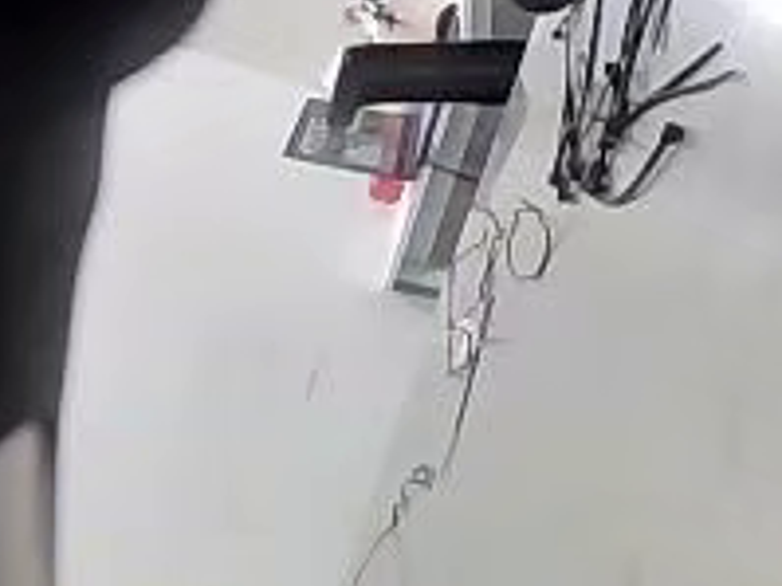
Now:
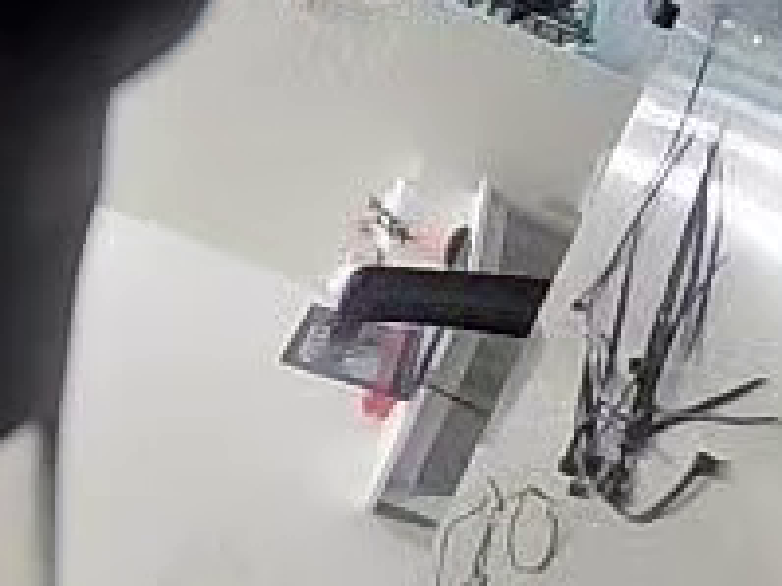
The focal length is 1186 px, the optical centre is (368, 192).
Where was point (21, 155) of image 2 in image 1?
on the gripper
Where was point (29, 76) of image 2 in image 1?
on the gripper
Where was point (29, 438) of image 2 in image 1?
on the gripper
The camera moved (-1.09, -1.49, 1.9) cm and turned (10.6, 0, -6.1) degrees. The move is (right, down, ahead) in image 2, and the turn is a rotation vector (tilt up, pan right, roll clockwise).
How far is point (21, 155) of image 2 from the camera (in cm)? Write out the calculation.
In image 1: it moves with the camera, so can't triangulate
Depth by eye ≈ 5.6 cm
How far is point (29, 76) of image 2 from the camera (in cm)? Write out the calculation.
In image 1: it moves with the camera, so can't triangulate
Depth by eye ≈ 5.4 cm
